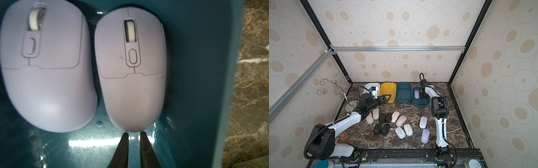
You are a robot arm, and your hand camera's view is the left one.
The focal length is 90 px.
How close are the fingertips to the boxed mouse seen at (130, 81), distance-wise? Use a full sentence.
Measured at the fingertips, my distance to the boxed mouse seen at (130, 81) is 57 mm.
